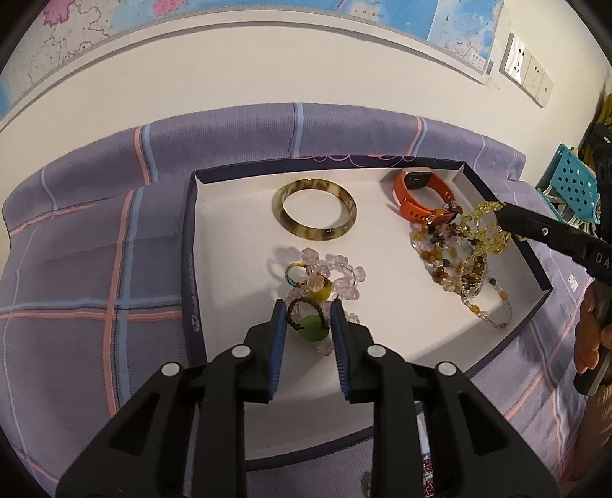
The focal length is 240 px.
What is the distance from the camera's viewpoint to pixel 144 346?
10.7cm

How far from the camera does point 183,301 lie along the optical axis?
0.332ft

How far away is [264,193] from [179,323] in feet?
0.382

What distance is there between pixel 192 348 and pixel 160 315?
5.0cm

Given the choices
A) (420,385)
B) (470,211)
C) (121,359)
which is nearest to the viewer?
(420,385)

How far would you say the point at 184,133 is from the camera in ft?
0.627

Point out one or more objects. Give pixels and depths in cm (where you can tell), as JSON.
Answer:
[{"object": "orange watch", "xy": [420, 195]}, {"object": "green pendant", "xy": [314, 332], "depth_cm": 11.7}, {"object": "purple plaid bedspread", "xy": [77, 268]}, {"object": "teal basket", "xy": [574, 184]}, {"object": "shallow white box", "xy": [192, 245]}, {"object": "mottled bangle", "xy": [315, 208]}]

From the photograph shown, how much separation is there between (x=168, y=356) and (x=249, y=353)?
7.3 centimetres

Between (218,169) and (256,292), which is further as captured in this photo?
(218,169)

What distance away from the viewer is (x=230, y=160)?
8.95 inches

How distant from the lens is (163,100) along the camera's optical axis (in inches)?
6.75

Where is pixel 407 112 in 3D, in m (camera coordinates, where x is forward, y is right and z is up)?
(0.259, 0.136, 0.183)

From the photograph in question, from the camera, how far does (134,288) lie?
0.126 metres

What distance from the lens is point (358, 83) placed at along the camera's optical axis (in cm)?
21.7

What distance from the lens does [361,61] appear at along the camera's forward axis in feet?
0.641

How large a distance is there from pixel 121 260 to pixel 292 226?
5.26 inches

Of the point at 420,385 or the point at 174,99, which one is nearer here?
the point at 420,385

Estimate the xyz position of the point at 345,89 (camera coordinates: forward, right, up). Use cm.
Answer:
(22.1, 4.3, 17.9)
